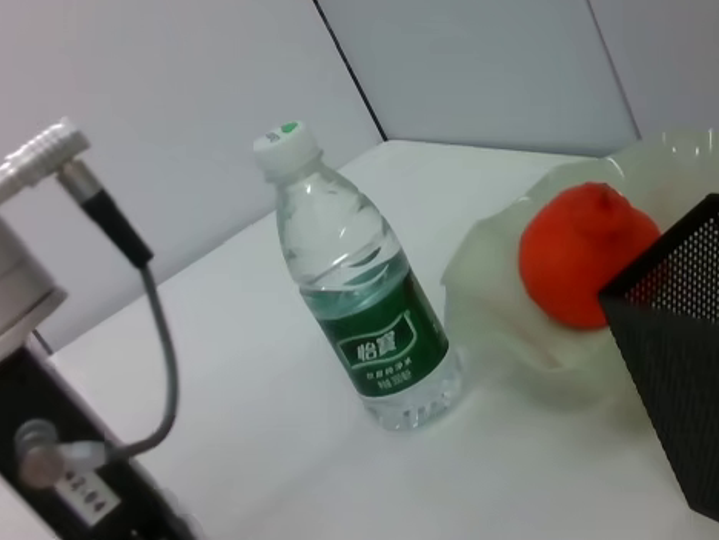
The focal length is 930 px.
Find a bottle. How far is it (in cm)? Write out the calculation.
Pixel: (344, 256)
Endpoints: (277, 129), (429, 419)
Apparent size = sqrt((429 - 277)**2 + (419 - 129)**2) = 327 px
True size ~ 17.8 cm
Depth = focal length * true size / apparent size = 930 * 17.8 / 327 = 50.6 cm
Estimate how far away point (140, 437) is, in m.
0.65
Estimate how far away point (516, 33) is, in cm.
74.6
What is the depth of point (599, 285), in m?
0.51
